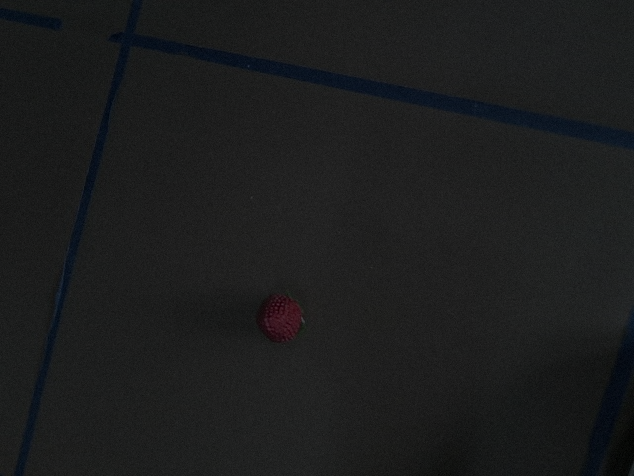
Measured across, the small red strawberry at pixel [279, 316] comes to 32 millimetres.
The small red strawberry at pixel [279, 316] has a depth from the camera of 297 millimetres.
